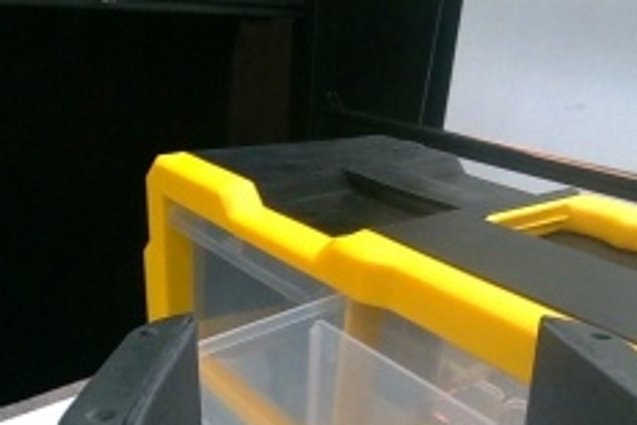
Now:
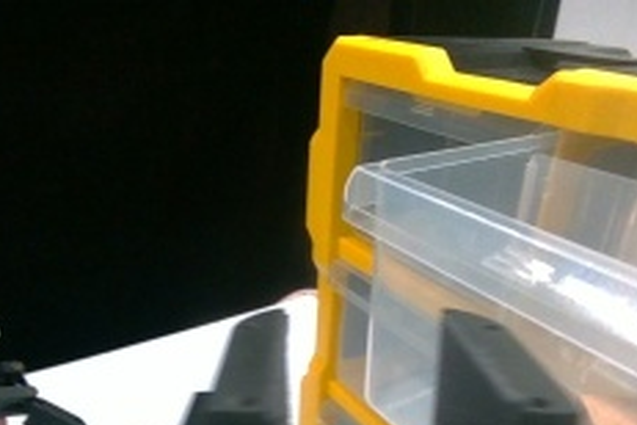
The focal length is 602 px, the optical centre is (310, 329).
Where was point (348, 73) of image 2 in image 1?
[169, 193]
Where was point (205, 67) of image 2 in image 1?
[103, 104]
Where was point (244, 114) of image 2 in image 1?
[147, 150]
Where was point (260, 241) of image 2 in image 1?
hidden
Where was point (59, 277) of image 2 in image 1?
out of view
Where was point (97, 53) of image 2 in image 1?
out of view
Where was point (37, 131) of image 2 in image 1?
out of view
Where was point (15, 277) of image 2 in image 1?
out of view
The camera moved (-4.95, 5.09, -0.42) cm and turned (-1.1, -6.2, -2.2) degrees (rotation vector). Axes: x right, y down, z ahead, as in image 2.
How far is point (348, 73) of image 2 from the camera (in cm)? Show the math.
In image 1: (169, 193)
Lens distortion: small
With the camera's turn undone = (169, 193) rotated by (1.1, 6.2, 2.2) degrees = (241, 179)
Shift in x = 241 - 348 = -107 px
Pixels from centre = 241 - 310 = -69 px
Depth = (focal length * move right - pixels from centre * move ahead) / shift = (602 * (-4.95) - (-69) * (-0.42)) / (-107) = (-2979.9 - 28.98) / (-107) = -3008.88 / (-107) = 28.1 cm
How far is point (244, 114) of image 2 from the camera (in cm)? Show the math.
In image 1: (147, 150)
Lens distortion: small
With the camera's turn undone = (147, 150) rotated by (1.1, 6.2, 2.2) degrees = (221, 137)
Shift in x = 221 - 244 = -23 px
Pixels from centre = 221 - 310 = -89 px
Depth = (focal length * move right - pixels from centre * move ahead) / shift = (602 * (-4.95) - (-89) * (-0.42)) / (-23) = (-2979.9 - 37.38) / (-23) = -3017.28 / (-23) = 131.2 cm
